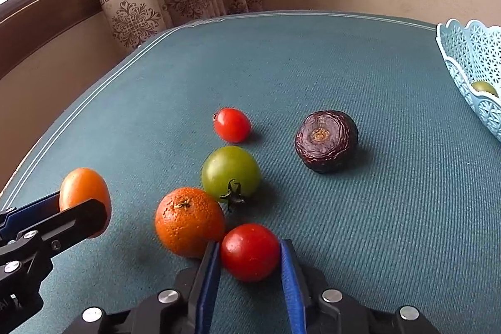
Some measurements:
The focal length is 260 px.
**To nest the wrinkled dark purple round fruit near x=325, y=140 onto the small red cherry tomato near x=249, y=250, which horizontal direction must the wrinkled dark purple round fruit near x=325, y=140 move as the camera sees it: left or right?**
left

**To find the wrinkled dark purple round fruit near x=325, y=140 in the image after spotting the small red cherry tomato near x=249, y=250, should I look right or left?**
right

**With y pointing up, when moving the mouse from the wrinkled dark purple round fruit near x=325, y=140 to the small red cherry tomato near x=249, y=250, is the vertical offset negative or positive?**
negative

